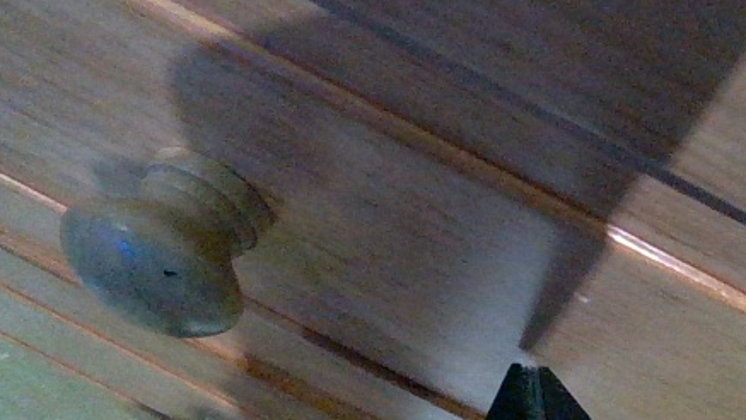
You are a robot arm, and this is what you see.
In reality, the knob located at (154, 253) is 0.8 inches wide.
